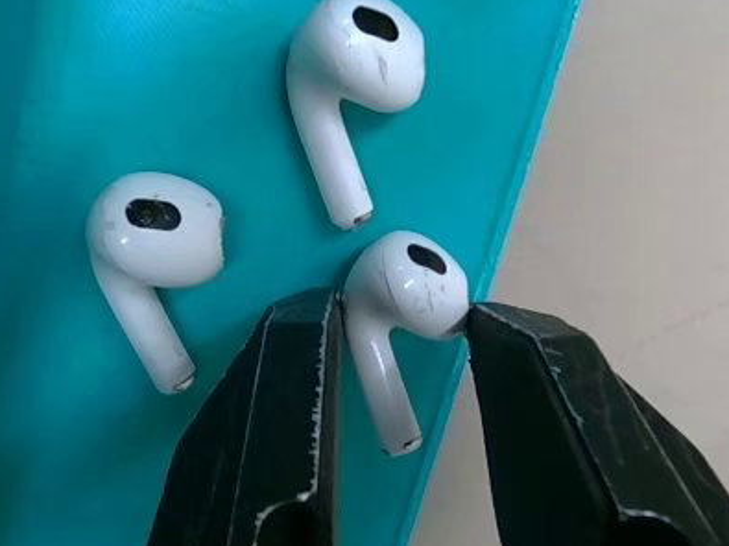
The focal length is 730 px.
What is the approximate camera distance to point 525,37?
0.361ft

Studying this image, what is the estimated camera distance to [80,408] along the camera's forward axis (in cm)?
10.3

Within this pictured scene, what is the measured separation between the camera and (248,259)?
10.7 cm

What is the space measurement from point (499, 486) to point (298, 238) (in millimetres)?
46

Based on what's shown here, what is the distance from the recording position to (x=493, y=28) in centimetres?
10.8

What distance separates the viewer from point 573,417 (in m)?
0.069

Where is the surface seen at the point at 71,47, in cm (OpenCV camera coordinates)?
(-3.7, -2.8, 9.0)

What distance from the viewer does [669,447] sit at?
0.067m

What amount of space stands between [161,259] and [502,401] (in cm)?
4.6

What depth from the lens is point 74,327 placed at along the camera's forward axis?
9.9 cm

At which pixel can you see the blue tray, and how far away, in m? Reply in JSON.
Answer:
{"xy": [11, 535], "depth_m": 0.101}

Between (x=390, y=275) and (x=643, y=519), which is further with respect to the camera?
(x=390, y=275)

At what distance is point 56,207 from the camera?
95 millimetres

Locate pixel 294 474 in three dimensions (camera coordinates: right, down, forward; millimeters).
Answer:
(-6, 17, 62)

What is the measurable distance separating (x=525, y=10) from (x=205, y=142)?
0.168 ft

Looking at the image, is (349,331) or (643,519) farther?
(349,331)

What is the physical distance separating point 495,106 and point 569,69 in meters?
0.013

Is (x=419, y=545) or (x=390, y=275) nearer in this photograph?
(x=390, y=275)
